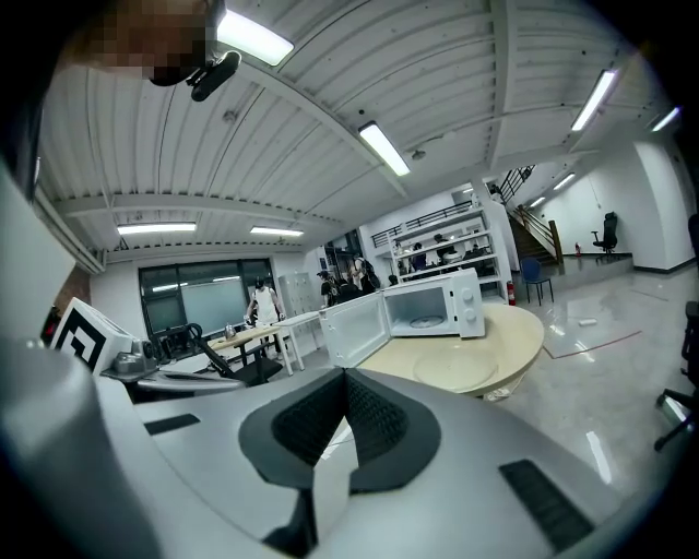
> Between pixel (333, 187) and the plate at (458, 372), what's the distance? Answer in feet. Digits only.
10.3
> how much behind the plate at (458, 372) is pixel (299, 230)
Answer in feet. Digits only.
10.0
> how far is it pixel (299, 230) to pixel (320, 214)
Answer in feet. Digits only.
2.2
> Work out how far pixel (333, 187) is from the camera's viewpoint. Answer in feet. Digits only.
8.9
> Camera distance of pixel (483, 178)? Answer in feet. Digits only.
7.8
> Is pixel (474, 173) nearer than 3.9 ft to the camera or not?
no
